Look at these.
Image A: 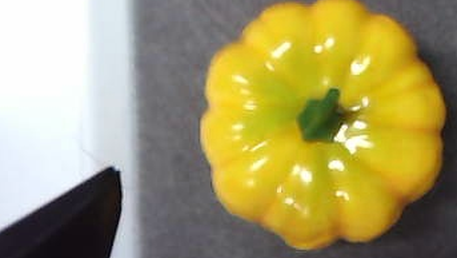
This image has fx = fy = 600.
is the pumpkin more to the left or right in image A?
right

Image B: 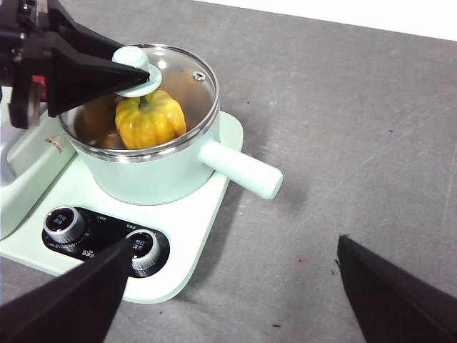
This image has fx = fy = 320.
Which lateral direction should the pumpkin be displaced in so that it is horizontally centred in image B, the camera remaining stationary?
right

